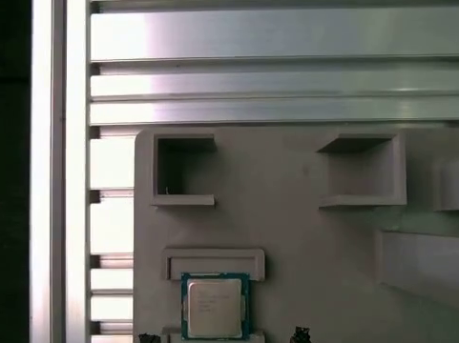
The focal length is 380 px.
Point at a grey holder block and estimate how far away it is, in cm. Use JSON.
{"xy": [366, 161], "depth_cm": 21.5}
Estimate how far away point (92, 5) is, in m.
0.239
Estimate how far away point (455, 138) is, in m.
0.223
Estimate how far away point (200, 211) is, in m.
0.223
